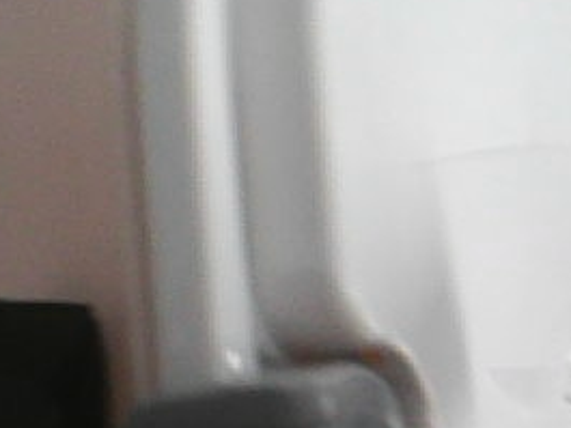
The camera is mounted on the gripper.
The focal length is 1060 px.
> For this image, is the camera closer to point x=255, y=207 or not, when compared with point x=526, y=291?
Yes.
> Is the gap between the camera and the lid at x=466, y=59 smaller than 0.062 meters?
No.
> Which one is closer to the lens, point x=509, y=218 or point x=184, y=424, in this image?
Point x=184, y=424.
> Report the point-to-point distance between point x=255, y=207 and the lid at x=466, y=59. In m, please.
Around 0.048 meters.
